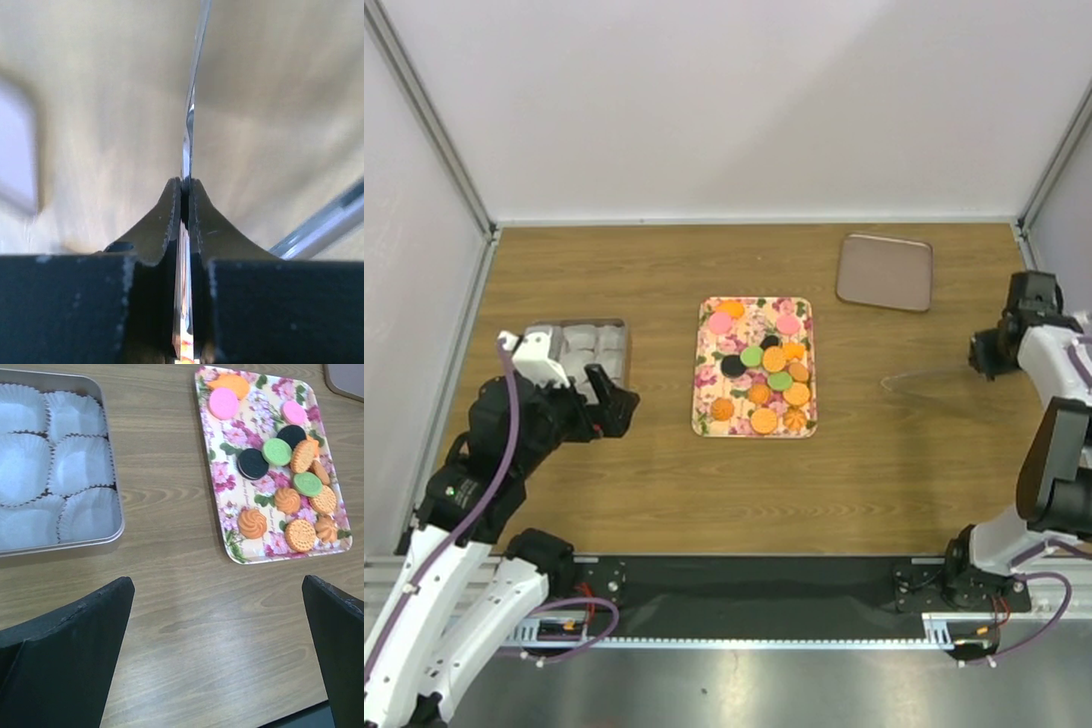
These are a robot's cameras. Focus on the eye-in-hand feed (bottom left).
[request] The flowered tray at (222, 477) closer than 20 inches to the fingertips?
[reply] Yep
